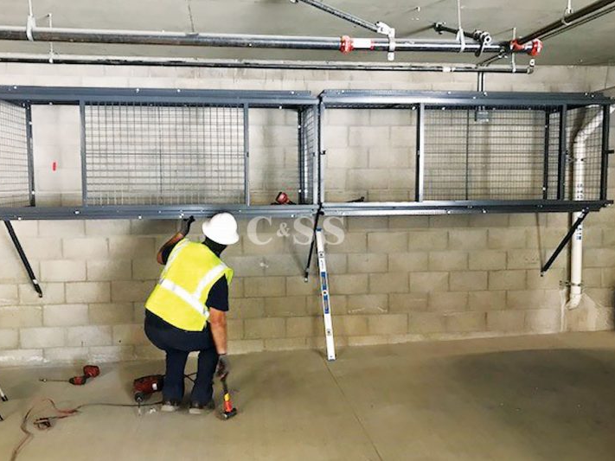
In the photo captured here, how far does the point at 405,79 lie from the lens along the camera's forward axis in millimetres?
4262

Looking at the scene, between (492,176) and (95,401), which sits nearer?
(95,401)

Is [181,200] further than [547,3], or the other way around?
[181,200]

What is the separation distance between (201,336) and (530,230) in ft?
10.0

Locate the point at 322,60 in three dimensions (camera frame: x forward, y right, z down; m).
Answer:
(4.06, 0.12, -1.34)

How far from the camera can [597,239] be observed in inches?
184

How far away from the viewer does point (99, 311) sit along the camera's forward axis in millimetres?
4026

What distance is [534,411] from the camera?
3199 millimetres

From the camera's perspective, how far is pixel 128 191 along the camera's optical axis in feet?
12.9

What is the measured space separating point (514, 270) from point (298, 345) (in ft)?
6.60

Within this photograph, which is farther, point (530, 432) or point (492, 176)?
point (492, 176)

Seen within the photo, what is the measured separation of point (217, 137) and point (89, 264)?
1.41 meters

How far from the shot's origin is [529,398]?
11.1 ft

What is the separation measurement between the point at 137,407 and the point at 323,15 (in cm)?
270

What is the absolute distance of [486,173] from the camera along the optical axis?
444 centimetres

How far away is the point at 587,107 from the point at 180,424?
4020 millimetres

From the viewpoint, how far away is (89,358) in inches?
159

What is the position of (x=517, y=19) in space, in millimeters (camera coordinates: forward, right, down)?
(3197, 1295, -1302)

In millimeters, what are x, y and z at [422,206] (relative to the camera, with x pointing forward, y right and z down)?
(3662, 815, -172)

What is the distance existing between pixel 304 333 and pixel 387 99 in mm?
1987

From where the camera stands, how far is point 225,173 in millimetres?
4064
